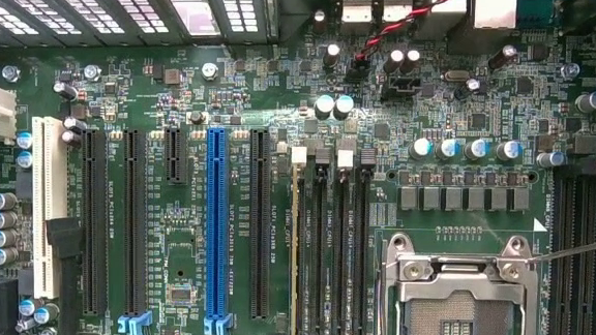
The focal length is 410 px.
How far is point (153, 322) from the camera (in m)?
0.20
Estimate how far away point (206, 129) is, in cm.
19.9
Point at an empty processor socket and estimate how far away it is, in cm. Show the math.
Position in the image: (456, 332)
Edge pixels: (382, 323), (536, 327)
Size in pixels = √((536 - 382)² + (327 - 323)²) = 154 px
Real size ≈ 7.4 cm
Distance = focal length · real size / size in pixels = 410 · 7.4 / 154 = 19.7 cm
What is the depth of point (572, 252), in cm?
16.3
